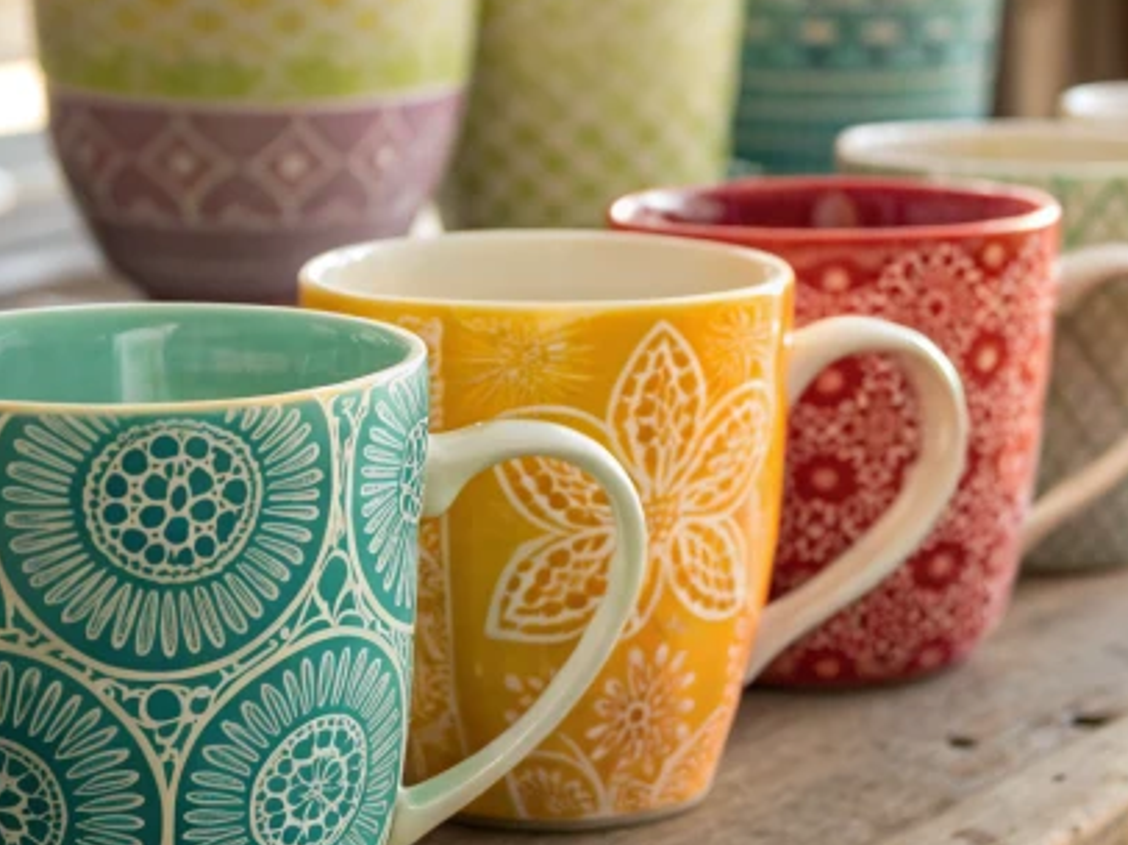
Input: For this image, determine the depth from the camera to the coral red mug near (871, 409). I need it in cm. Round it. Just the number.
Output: 78
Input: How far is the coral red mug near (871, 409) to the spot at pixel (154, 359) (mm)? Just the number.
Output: 175
